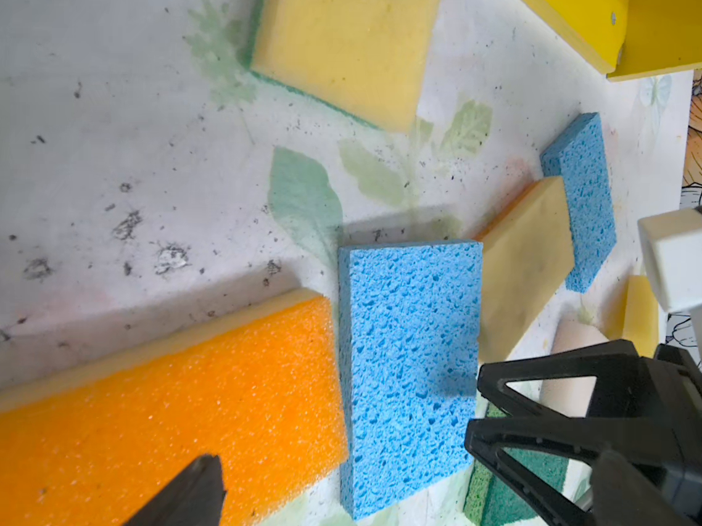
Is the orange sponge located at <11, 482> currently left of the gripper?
yes
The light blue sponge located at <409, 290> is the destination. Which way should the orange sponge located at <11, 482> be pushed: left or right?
right
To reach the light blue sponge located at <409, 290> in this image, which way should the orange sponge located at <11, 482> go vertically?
up
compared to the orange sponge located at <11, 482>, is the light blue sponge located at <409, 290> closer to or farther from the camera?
farther
